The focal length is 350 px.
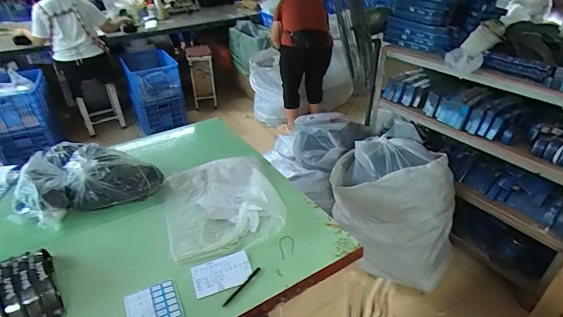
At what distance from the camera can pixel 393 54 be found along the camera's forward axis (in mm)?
1710

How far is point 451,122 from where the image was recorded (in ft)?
5.301

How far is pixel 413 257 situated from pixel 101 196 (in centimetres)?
139.2

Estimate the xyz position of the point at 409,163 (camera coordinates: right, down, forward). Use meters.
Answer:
(0.638, 0.026, 1.716)

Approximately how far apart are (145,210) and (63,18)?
143.5 centimetres

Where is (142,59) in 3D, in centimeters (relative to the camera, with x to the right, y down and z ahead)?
(-104.4, -74.5, 259.9)

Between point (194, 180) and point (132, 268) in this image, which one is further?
point (194, 180)

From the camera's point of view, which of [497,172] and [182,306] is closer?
[182,306]

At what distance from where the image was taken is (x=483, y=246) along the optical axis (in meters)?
1.674

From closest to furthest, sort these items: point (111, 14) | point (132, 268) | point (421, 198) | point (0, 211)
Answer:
point (132, 268) < point (0, 211) < point (421, 198) < point (111, 14)

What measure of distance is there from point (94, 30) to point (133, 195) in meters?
1.603

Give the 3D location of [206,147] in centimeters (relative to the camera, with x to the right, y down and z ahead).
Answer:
(-30.0, -4.3, 138.3)

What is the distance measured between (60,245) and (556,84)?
68.24 inches

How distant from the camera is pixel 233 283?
910mm

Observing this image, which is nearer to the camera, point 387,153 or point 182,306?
point 182,306

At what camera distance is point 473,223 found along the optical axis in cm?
171.1

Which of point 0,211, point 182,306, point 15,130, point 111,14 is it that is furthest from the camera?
point 111,14

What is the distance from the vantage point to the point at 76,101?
2.552 meters

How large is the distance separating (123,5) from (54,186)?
1.605 metres

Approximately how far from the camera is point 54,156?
3.838 feet

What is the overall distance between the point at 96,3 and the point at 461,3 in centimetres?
211.5

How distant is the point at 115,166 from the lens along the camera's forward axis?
3.583ft

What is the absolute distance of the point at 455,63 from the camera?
144.8 centimetres
